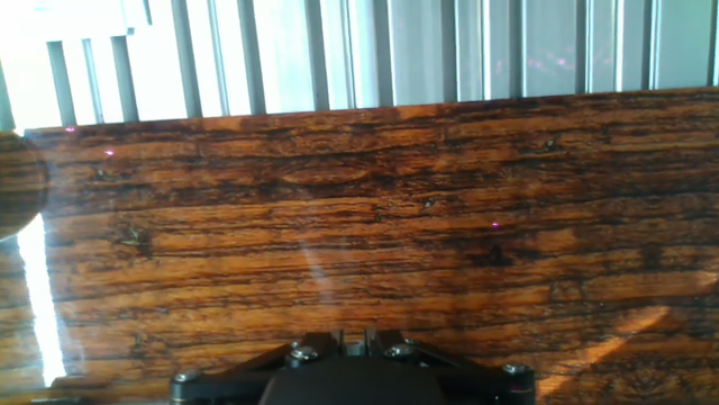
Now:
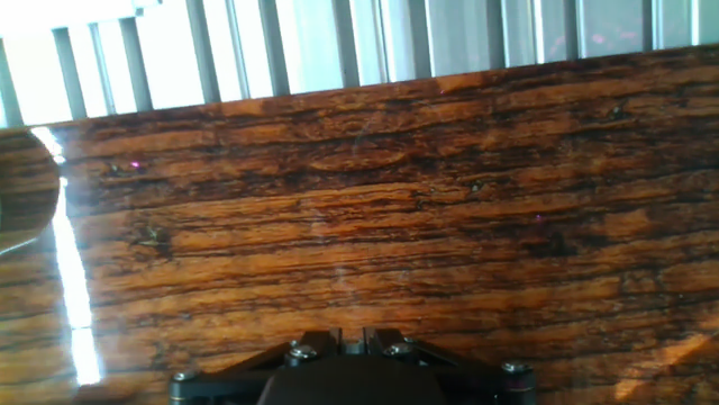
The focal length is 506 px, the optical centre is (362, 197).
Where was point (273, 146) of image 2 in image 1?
[249, 160]
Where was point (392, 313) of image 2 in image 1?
[351, 312]
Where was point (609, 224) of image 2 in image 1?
[541, 240]
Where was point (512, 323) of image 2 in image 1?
[456, 323]
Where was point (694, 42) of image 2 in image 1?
[618, 88]
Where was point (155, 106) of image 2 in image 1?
[141, 118]
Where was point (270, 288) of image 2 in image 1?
[241, 287]
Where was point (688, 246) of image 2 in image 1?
[608, 262]
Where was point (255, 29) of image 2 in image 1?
[237, 54]
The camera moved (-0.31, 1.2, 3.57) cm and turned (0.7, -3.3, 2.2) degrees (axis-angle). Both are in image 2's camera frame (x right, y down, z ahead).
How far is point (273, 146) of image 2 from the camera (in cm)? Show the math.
In image 1: (249, 160)
Lens distortion: small
Corrected for the turn = (249, 160) rotated by (-0.7, 3.3, -2.2) degrees = (278, 170)
Parallax in y = 170 - 146 = 24 px
Pixels from centre = 170 - 197 = -27 px
Depth = (focal length * move down - pixels from centre * move ahead) / parallax = (506 * 1.2 - (-27) * 3.57) / 24 = (607.2 - (-96.39)) / 24 = 703.59 / 24 = 29.3 cm
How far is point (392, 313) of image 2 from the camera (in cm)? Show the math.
In image 1: (351, 312)
Lens distortion: small
Corrected for the turn = (351, 312) rotated by (-0.7, 3.3, -2.2) degrees = (385, 318)
Parallax in x = 385 - 392 = -7 px, too small to triangulate
Estimated depth ~ 30.9 cm
